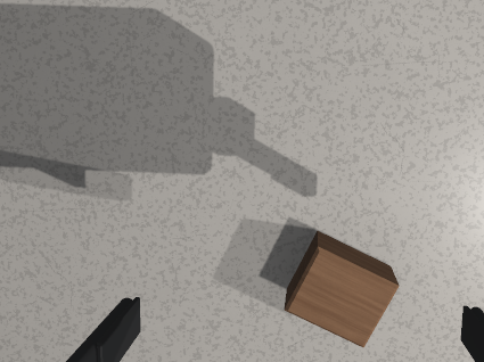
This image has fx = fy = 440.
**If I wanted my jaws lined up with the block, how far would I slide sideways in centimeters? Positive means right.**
1.7

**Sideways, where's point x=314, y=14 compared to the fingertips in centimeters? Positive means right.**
0.6

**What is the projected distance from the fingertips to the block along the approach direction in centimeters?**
5.7

